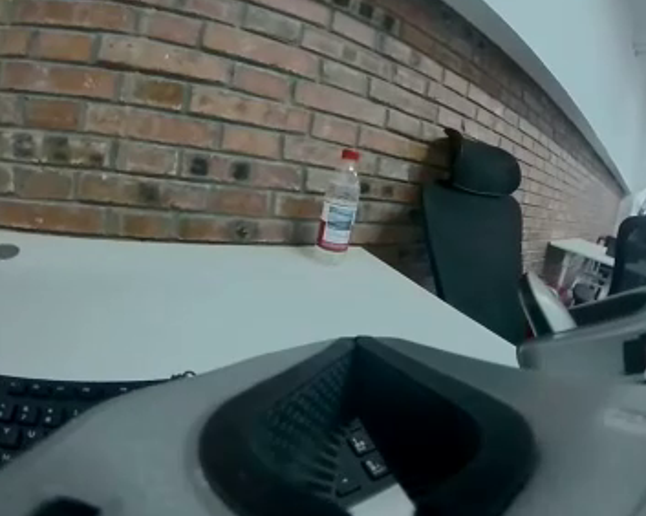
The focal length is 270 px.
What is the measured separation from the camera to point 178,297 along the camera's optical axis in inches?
13.67

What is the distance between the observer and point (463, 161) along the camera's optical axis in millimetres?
575

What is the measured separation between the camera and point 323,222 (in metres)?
0.511

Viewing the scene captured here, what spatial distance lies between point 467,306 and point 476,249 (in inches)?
5.67

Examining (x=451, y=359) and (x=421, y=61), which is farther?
(x=421, y=61)

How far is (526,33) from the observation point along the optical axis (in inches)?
19.87

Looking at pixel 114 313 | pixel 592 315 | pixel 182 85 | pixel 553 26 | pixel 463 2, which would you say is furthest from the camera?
pixel 553 26

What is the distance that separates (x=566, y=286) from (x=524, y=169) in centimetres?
95.9

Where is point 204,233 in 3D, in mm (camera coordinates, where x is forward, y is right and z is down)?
(518, -231, -43)

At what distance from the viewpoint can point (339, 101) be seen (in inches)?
20.74

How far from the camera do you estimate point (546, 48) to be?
0.567 m

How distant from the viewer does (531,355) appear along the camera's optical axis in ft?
0.468

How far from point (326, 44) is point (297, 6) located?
9.9 centimetres

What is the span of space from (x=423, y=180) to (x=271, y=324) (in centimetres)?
58.7

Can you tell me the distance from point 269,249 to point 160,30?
1.504ft

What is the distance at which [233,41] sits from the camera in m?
0.396

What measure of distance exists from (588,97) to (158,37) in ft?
5.495

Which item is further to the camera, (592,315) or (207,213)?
(207,213)

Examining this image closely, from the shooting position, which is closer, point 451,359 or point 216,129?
point 451,359

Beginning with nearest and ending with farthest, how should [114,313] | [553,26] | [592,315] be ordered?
[592,315], [114,313], [553,26]

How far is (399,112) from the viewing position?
599mm

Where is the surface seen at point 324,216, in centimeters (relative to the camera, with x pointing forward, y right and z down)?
(50.5, 0.3, -7.5)

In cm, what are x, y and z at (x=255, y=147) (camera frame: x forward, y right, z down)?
(49.6, -13.3, -20.9)
